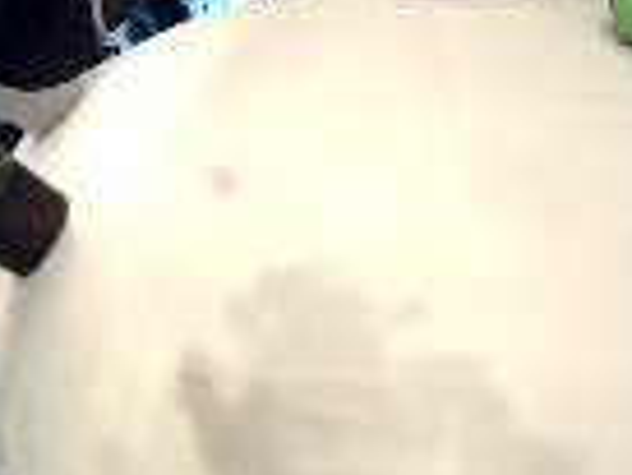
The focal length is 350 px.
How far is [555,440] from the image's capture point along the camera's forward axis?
122 millimetres

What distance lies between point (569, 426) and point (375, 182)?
17.2 cm

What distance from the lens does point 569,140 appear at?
0.190 meters

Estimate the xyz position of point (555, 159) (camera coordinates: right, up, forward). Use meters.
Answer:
(0.144, 0.050, 0.187)

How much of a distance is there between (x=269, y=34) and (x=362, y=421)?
1.339ft

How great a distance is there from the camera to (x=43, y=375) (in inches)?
9.59

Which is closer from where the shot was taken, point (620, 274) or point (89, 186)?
point (620, 274)

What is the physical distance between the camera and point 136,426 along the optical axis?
0.625ft

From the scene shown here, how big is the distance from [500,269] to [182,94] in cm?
37.5

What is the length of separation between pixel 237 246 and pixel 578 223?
0.206 m

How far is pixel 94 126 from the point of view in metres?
0.450

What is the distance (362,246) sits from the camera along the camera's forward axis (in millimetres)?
201

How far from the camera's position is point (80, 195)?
36.0 cm

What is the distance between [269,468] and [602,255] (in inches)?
7.99

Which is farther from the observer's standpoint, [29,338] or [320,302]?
[29,338]

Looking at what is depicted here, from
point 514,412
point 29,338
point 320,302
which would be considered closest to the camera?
point 514,412

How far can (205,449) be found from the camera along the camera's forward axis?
171 mm

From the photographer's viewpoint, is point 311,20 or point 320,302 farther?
point 311,20

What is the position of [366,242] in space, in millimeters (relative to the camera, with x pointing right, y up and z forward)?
(29, -2, 202)

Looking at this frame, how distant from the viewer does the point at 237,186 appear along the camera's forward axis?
0.862ft

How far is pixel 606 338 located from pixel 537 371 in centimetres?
3.9

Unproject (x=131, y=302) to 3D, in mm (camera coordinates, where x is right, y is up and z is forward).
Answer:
(-137, -46, 243)

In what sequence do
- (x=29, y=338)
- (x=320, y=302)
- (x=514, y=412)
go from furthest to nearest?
(x=29, y=338) → (x=320, y=302) → (x=514, y=412)
